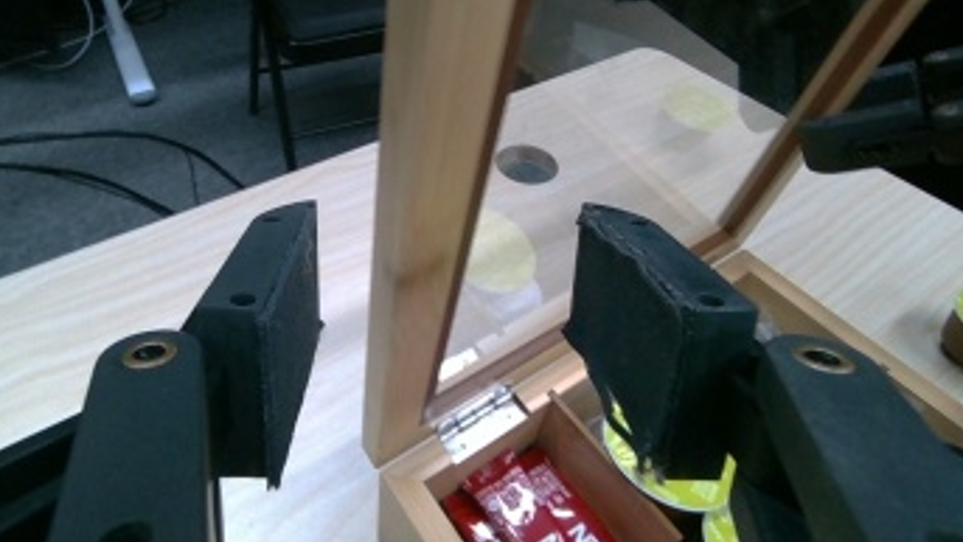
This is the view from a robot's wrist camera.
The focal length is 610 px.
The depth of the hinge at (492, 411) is 0.253 m.
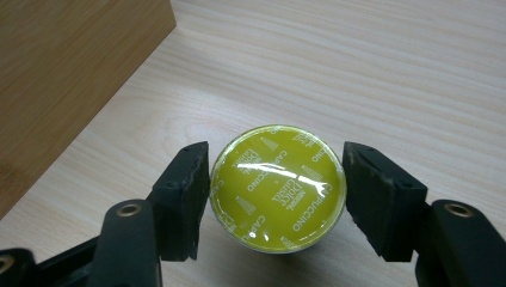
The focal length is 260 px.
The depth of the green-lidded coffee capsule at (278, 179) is 0.086 m.
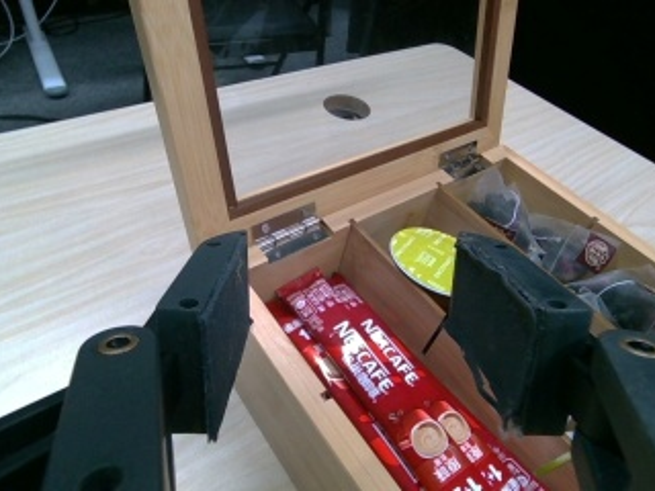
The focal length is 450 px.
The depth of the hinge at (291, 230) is 0.225 m.
